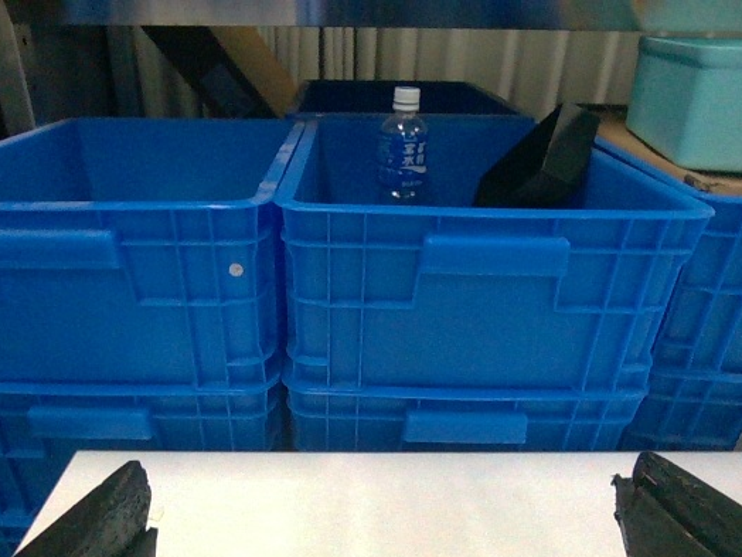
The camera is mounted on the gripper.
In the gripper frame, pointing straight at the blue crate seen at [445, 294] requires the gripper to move down.
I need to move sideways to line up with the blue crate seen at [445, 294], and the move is 7 cm right.
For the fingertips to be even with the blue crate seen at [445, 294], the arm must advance 32 cm.
